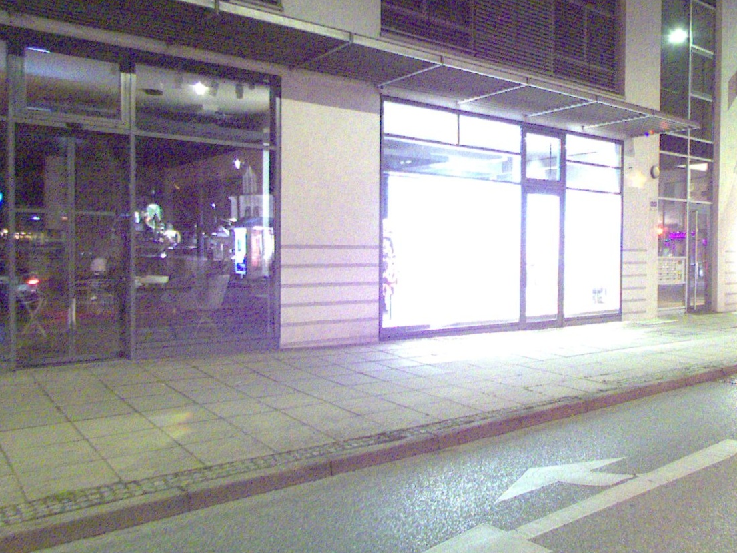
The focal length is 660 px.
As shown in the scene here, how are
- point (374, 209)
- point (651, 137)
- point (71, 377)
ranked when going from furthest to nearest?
point (651, 137), point (374, 209), point (71, 377)

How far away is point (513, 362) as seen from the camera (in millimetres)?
8222

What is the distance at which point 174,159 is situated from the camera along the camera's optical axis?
13789mm

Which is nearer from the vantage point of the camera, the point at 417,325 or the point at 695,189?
the point at 417,325

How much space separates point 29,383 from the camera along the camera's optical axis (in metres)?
6.56

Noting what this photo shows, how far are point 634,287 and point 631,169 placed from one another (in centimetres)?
234

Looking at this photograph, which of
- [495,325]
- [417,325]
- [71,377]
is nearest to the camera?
[71,377]

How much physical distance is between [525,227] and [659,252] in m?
4.22

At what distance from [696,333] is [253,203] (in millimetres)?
7967

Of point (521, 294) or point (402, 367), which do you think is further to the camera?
point (521, 294)

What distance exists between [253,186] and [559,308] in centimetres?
590

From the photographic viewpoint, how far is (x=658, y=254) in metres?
16.7

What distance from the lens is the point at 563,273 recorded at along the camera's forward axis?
39.6ft

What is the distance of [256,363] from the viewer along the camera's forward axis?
7745 millimetres

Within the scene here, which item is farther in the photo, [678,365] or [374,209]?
[374,209]

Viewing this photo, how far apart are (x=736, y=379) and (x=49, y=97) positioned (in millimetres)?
10310

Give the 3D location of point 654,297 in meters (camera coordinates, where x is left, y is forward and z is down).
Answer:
(-6.12, 13.76, 0.43)

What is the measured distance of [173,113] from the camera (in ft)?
37.9

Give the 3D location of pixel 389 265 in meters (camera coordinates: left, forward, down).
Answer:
(-0.34, 10.25, -0.16)

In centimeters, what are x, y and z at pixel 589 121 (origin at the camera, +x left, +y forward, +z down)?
(-411, 1200, -278)

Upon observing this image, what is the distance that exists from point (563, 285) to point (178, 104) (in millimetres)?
7301

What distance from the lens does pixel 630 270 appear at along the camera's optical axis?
43.4ft

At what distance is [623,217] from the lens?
513 inches
